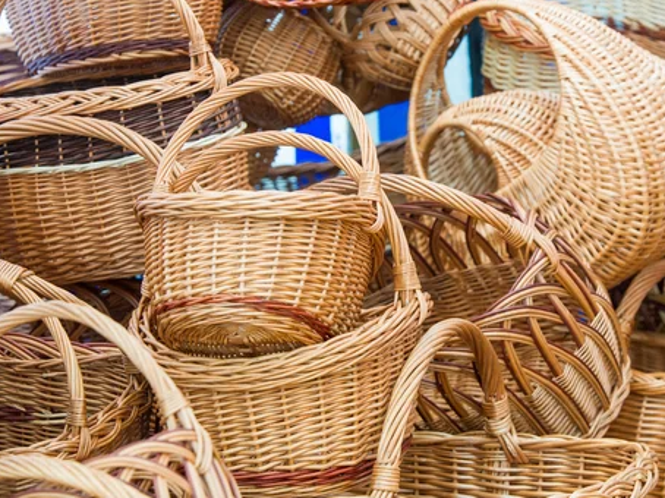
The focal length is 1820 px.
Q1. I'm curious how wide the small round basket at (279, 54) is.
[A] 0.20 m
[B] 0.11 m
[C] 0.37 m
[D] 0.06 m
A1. [A] 0.20 m

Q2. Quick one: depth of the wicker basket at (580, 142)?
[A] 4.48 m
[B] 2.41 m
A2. [B] 2.41 m

